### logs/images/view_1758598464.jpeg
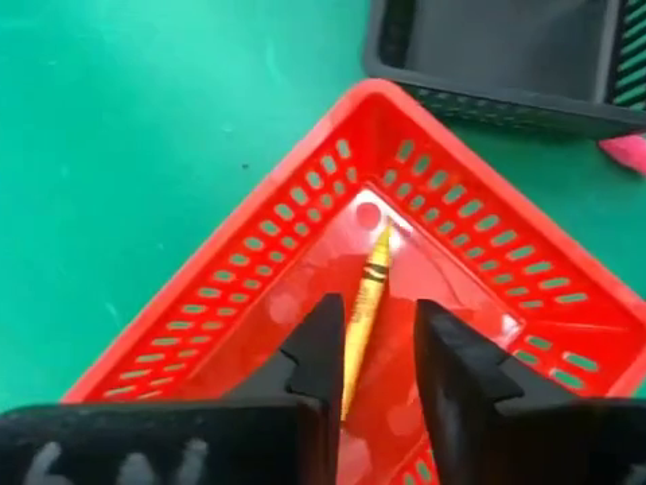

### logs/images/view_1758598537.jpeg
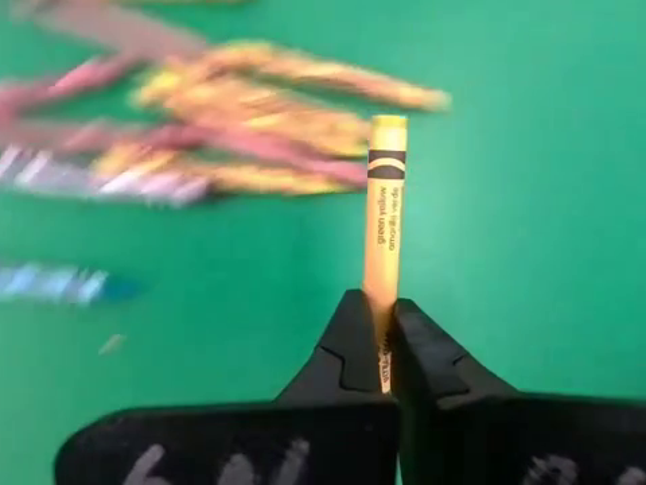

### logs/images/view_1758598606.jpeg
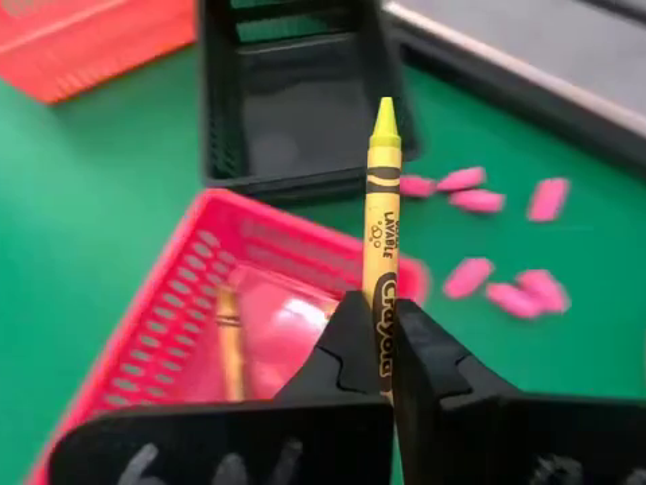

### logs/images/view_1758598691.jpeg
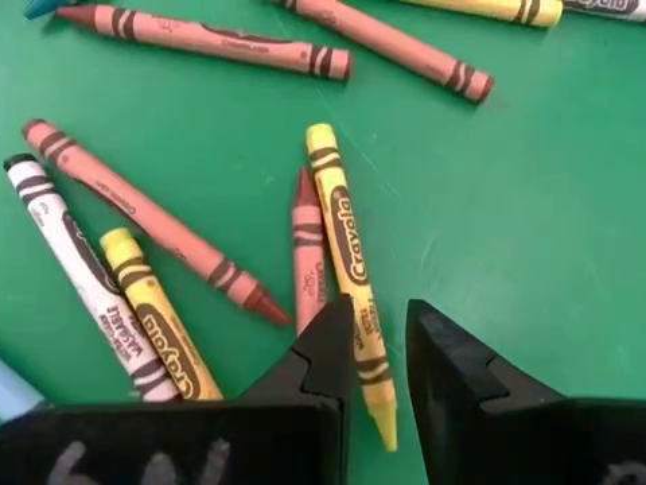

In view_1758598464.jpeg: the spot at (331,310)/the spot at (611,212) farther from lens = spot at (611,212)
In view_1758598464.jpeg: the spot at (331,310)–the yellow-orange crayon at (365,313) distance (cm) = 7.0
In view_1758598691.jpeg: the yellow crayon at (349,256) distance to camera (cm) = 11.8
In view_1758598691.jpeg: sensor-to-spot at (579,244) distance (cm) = 13.4
